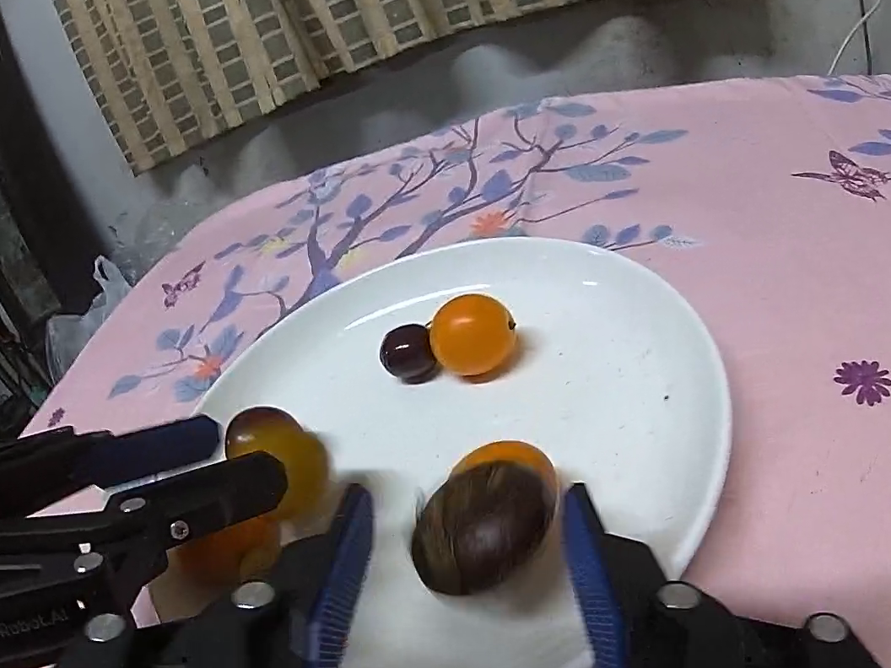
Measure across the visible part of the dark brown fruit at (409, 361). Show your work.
Physical size ≈ 2.9 cm
Edges: (398, 326), (416, 383)
Apparent size = √((416 − 398)² + (383 − 326)²) = 60 px
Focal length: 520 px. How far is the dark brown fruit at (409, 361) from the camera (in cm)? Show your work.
Depth = focal length × physical size ÷ apparent size = 520 × 2.9 ÷ 60 = 25.1 cm
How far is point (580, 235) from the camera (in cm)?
31.0
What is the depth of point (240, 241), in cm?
51.4
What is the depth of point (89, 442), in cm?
14.9
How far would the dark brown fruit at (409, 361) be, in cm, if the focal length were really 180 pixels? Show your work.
Depth = focal length × physical size ÷ apparent size = 180 × 2.9 ÷ 60 = 8.7 cm
